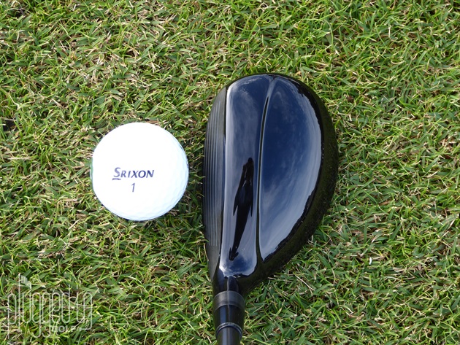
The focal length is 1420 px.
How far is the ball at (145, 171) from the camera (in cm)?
62.1
